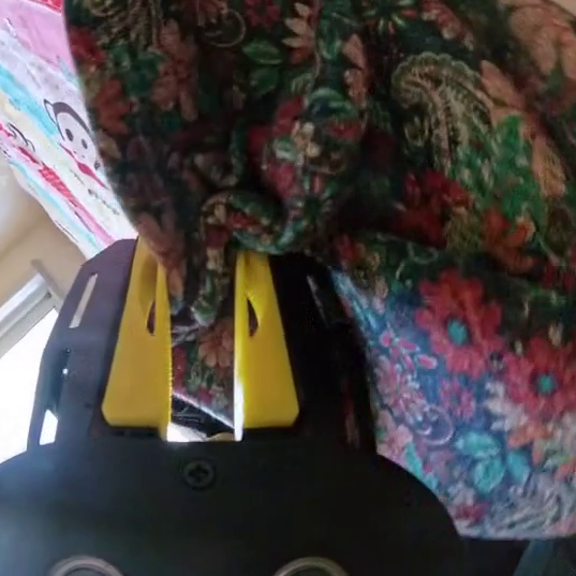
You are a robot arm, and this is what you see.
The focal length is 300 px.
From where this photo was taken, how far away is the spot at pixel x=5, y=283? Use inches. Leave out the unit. 45.3
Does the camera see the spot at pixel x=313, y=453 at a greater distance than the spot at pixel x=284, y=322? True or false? false
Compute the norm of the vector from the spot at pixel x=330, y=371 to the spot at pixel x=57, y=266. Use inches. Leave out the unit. 69.9
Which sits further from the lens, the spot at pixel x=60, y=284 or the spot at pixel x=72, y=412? spot at pixel x=60, y=284
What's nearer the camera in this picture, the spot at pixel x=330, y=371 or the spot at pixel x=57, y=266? spot at pixel x=330, y=371
